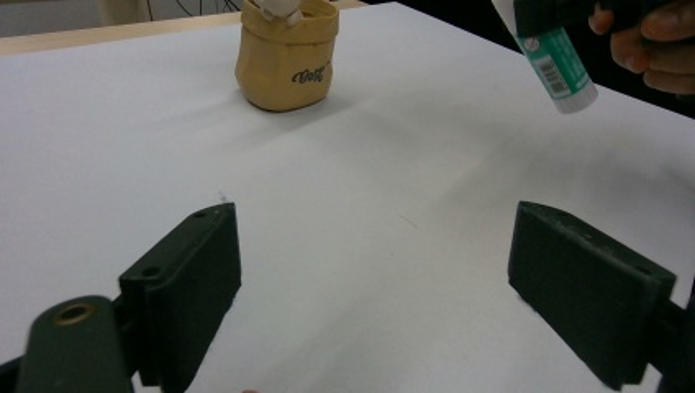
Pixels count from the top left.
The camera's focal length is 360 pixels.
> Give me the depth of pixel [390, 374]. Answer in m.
0.158 m.
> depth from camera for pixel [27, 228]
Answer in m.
0.183 m.
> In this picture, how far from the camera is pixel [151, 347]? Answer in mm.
64 mm.
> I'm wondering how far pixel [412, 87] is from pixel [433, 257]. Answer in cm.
23.1 cm.
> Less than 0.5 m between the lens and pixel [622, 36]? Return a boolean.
True
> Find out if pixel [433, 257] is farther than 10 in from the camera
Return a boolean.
False
